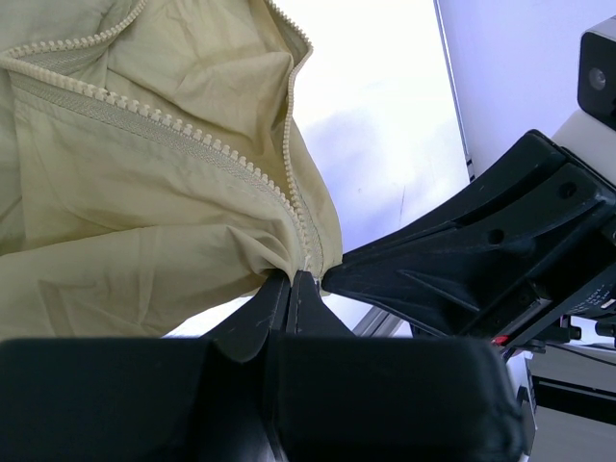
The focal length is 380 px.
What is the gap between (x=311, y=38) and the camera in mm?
336

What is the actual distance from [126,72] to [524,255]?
22.6 cm

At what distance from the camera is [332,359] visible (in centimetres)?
3.3

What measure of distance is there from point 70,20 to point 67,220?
0.10 m

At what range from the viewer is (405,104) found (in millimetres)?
464

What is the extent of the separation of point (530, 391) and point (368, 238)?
728mm

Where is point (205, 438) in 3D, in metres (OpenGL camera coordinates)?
(-0.011, -0.023, -0.041)

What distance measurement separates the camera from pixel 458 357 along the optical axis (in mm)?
33

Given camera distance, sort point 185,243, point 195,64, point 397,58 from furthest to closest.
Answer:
1. point 397,58
2. point 195,64
3. point 185,243

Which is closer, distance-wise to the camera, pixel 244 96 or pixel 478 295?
pixel 478 295

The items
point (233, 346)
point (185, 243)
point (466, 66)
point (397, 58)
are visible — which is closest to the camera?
point (233, 346)

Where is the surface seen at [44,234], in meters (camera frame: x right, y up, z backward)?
(-0.119, 0.000, -0.169)

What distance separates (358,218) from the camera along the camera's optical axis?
0.39m

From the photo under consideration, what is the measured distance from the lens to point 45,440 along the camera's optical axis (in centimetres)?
2.9

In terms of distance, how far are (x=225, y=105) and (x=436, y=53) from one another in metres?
0.41

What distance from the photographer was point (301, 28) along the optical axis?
0.33m

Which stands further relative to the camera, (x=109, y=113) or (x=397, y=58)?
(x=397, y=58)

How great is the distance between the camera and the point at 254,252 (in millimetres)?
142

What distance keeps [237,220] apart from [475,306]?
0.401ft

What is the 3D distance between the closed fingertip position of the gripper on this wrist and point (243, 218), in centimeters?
3.7

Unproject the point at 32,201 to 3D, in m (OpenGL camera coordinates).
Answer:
(-0.123, 0.015, -0.166)

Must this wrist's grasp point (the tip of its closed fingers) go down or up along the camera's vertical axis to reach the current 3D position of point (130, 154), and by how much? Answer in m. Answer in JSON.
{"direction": "up", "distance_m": 0.052}

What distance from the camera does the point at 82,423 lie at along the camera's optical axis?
0.03 metres

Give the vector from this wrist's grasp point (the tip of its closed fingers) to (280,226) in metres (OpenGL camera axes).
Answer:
(-0.005, 0.020, -0.009)

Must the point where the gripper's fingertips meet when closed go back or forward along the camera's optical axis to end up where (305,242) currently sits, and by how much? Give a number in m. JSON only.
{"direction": "forward", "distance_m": 0.024}

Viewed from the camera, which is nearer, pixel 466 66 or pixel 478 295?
pixel 478 295

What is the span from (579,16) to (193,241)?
627mm
